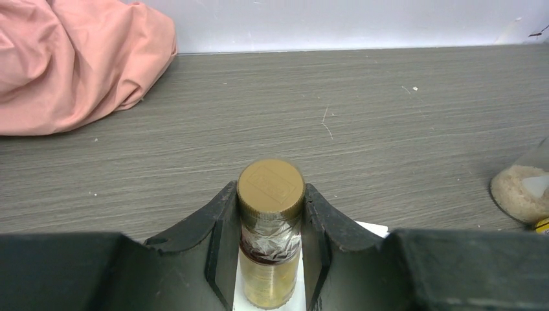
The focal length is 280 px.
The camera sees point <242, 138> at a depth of 332 millimeters.
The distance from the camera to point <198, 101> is 363 millimeters.
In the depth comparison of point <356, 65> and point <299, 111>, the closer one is point <299, 111>.
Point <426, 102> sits 407 millimeters from the camera.
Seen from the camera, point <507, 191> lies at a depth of 297 millimeters.
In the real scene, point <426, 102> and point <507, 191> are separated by 163 millimeters, point to point.
